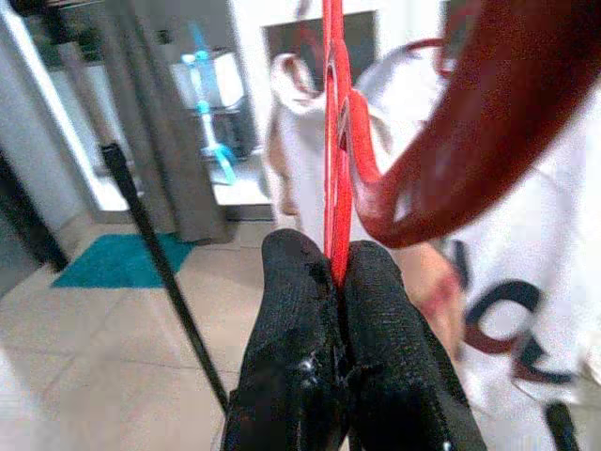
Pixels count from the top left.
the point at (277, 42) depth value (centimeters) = 79.3
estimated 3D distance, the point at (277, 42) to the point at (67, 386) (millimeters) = 1032
